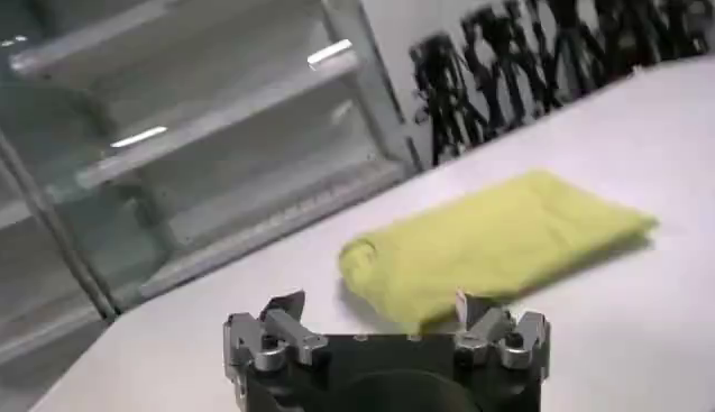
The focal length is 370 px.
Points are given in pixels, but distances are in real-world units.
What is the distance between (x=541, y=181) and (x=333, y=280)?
268 millimetres

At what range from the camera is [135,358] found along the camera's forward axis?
0.486m

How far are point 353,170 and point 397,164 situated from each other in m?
0.271

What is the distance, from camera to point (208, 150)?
1438mm

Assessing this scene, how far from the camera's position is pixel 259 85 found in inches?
57.59

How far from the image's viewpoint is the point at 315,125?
4.876 ft

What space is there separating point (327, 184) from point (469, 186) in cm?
85.4

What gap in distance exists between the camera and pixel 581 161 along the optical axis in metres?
0.479

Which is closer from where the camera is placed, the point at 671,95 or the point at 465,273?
the point at 465,273

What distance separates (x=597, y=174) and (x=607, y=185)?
0.036m

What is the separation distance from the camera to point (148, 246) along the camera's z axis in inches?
52.15

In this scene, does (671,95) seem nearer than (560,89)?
Yes

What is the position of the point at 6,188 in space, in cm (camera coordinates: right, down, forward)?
(-131.7, -6.7, 138.3)

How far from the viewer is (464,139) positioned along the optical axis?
4.155ft

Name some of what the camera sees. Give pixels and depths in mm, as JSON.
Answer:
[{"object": "folded T-shirt", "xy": [492, 240], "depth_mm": 365}]

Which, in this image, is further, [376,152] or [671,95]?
[376,152]

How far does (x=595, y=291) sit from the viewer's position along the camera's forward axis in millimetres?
262

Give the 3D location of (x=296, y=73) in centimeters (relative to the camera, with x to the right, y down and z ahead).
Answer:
(-24.1, -52.7, 147.8)
